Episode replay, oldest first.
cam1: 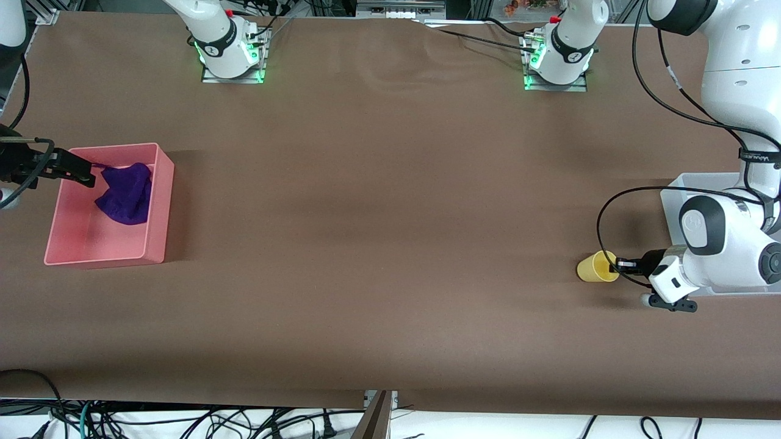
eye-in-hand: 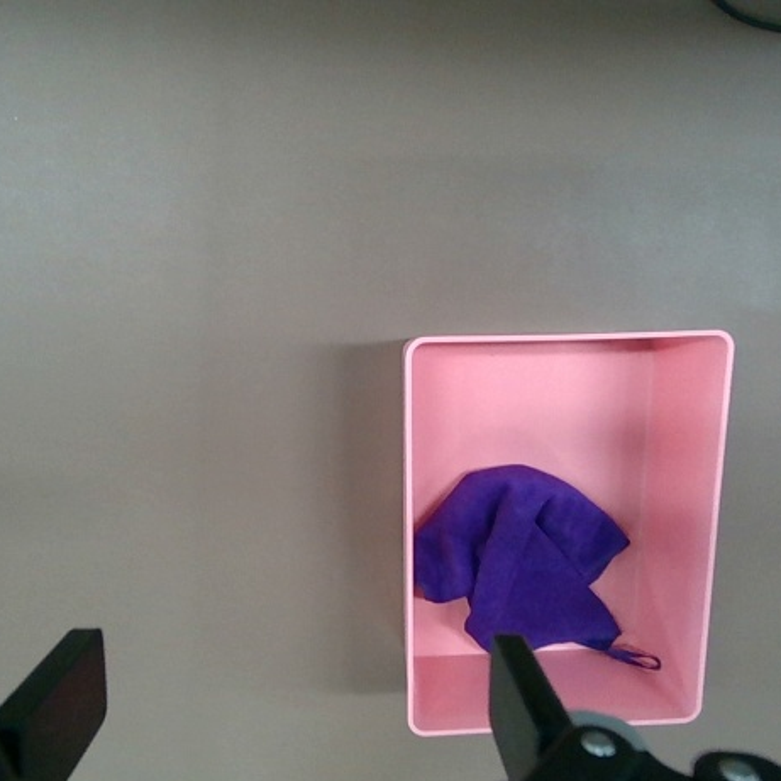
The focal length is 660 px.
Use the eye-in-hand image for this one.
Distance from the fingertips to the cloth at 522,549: 445 mm.
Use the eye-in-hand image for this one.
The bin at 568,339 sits 419 mm from the gripper's fingertips.
